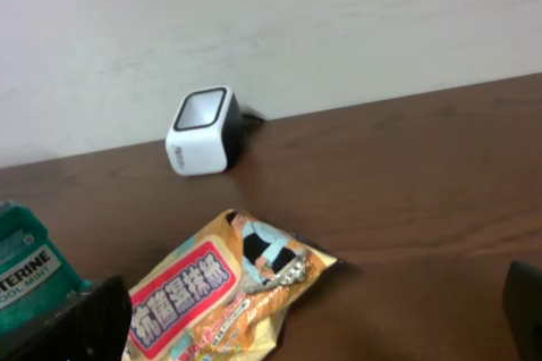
* **the teal mouthwash bottle at x=6, y=277 depth along approach from the jaw tips:** 13.2cm.
* **the teal mouthwash bottle at x=6, y=277 left-right relation to gripper:** Left.
